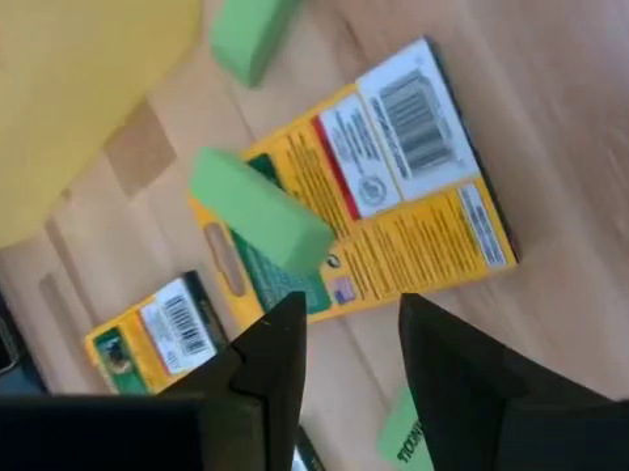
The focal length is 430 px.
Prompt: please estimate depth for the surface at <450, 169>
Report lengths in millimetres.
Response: 125 millimetres

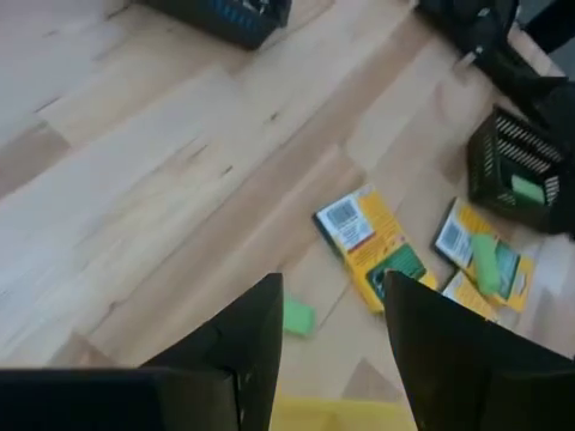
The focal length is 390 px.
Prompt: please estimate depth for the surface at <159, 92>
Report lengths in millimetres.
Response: 322 millimetres

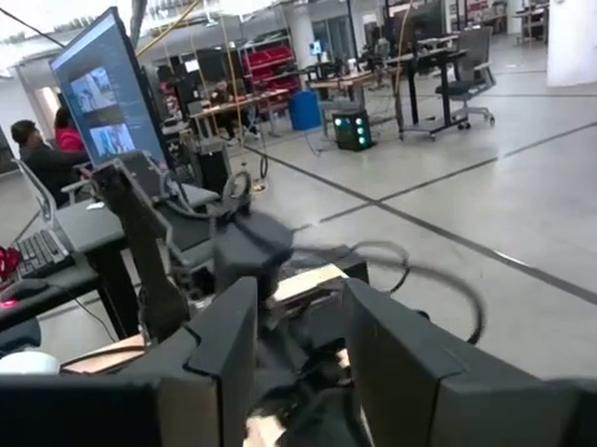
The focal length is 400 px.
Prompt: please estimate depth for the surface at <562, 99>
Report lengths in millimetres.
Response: 5357 millimetres

